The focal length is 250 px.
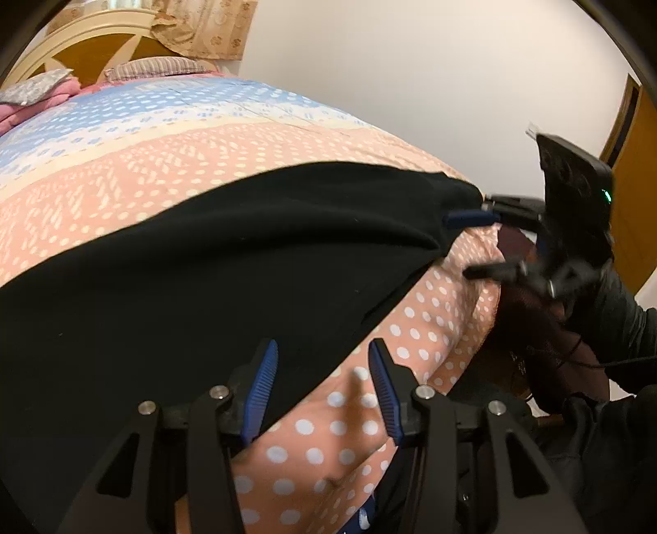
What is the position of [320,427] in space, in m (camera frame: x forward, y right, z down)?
(0.120, -0.001, 0.079)

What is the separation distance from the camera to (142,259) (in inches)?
4.79

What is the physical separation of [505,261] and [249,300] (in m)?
0.184

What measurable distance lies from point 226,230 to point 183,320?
6.1cm

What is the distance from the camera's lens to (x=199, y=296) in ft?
0.425

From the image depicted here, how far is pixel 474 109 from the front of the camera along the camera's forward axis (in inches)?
36.49

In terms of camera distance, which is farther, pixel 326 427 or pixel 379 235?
pixel 379 235

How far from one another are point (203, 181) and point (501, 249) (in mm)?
519

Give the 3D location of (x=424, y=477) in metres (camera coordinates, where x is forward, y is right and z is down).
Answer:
(0.043, 0.025, 0.047)

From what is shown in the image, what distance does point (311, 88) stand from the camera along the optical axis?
1443 millimetres

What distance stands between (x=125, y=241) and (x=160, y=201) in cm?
7.6

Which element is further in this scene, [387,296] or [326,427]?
[387,296]

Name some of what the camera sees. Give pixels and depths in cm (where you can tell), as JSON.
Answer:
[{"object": "bed", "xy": [205, 136], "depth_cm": 29.1}, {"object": "white wall", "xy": [410, 82], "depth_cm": 104.6}, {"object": "wooden headboard", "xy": [82, 54]}, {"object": "door", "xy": [632, 197]}]

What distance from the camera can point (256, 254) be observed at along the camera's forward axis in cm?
15.8

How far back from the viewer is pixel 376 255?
20.0 centimetres

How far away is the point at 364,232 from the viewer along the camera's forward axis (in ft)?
0.656

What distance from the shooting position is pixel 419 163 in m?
0.452

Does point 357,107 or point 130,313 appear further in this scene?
point 357,107
